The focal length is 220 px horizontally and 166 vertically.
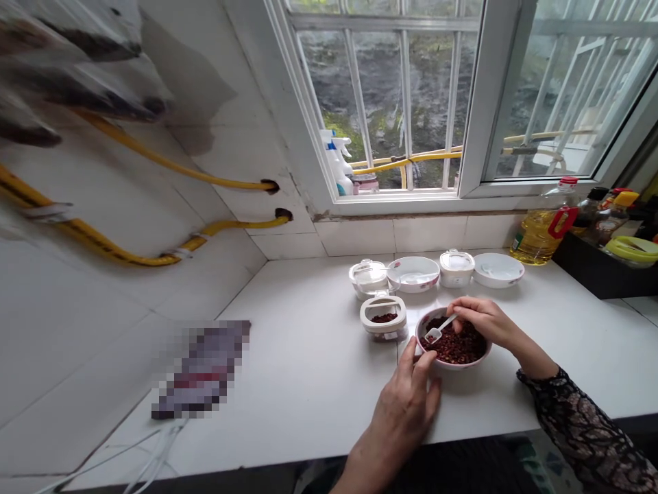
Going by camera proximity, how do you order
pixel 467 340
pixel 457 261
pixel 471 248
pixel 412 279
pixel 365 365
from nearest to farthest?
pixel 467 340
pixel 365 365
pixel 457 261
pixel 412 279
pixel 471 248

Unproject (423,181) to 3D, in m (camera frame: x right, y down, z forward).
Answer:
(3.069, -3.032, 6.897)

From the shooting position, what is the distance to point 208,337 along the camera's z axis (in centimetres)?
44.1

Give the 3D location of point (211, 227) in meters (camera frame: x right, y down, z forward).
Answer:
(-0.217, -0.052, 0.566)

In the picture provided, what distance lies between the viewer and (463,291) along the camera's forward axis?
432 mm

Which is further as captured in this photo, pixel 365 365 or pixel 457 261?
pixel 457 261

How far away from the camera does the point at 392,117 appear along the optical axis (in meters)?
7.079

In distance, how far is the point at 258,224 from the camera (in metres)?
0.614

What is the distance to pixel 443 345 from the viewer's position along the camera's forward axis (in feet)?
0.998

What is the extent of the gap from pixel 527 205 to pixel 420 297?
44.2 centimetres

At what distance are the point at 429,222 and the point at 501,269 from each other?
242 millimetres

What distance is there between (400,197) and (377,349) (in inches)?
18.10

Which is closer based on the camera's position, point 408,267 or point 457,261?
point 457,261

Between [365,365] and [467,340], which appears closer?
[467,340]

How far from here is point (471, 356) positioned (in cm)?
26.7

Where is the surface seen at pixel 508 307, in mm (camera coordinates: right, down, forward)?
(357, 173, 350)

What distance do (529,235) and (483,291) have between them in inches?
8.81

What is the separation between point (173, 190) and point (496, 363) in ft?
2.214

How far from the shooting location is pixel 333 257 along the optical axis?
678 millimetres

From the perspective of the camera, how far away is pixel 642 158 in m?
0.273

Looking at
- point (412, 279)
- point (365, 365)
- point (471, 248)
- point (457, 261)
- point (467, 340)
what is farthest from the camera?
point (471, 248)

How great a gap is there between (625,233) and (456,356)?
531 mm

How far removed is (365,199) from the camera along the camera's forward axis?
1.893ft
